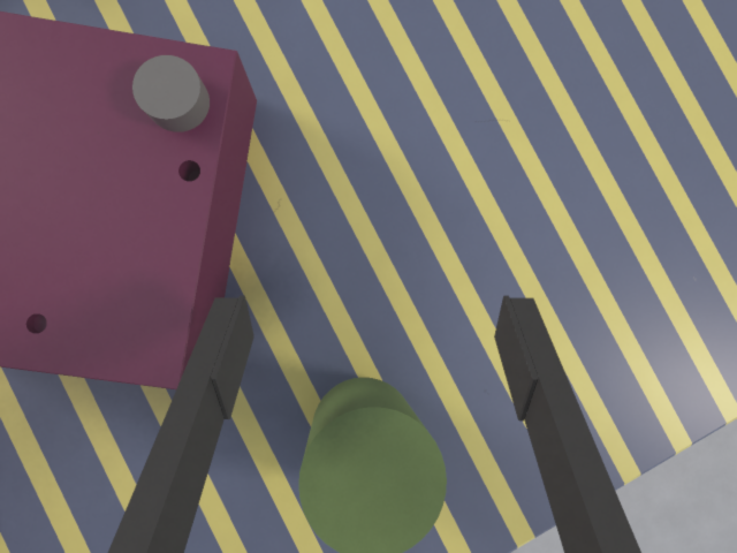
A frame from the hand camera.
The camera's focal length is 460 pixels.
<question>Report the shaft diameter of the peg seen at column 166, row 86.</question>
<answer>2cm</answer>
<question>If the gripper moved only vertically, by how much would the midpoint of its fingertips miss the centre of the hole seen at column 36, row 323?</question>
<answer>12cm</answer>
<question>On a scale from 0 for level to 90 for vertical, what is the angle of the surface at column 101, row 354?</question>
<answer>0 degrees</answer>
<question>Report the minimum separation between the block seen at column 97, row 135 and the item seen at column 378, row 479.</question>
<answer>5cm</answer>
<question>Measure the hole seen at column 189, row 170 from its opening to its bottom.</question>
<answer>1cm</answer>
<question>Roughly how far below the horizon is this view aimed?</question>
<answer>85 degrees</answer>
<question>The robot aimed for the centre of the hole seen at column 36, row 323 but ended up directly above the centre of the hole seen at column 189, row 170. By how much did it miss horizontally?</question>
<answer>8cm</answer>
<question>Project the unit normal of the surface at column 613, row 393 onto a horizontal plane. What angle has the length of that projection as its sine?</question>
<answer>0 degrees</answer>
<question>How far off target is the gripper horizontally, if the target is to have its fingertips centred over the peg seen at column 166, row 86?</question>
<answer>11cm</answer>
